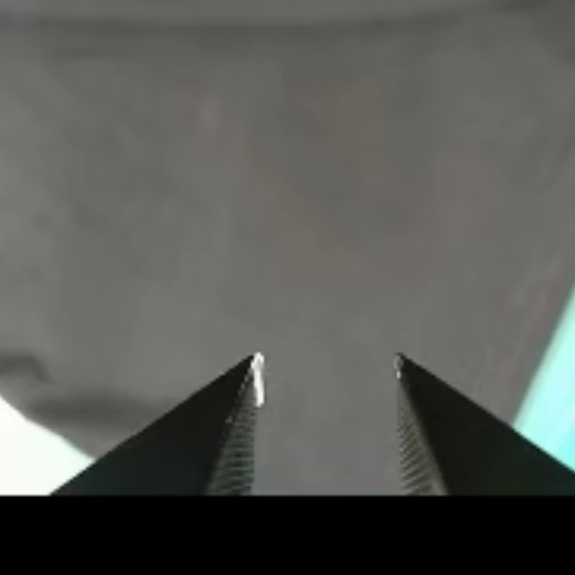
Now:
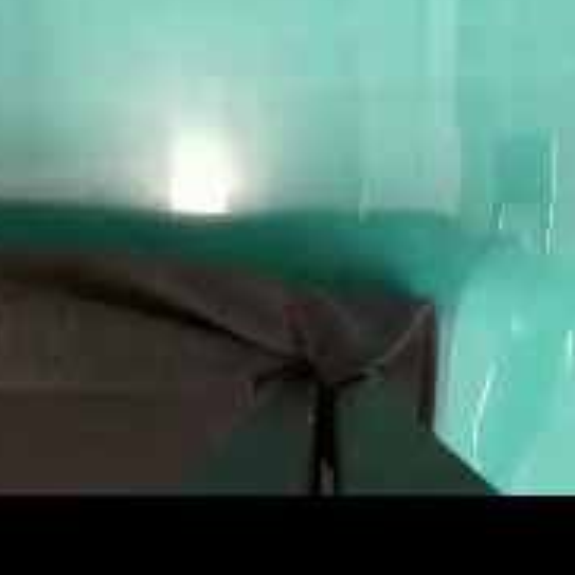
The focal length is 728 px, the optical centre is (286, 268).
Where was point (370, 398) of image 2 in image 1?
on the gripper
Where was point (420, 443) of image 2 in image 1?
on the gripper
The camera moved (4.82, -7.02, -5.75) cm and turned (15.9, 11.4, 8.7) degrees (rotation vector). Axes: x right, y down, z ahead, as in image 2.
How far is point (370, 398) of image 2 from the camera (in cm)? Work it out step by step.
In image 1: it moves with the camera, so can't triangulate
Estimated depth ≈ 14.2 cm
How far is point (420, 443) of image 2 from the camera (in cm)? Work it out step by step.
In image 1: it moves with the camera, so can't triangulate
Estimated depth ≈ 12.2 cm
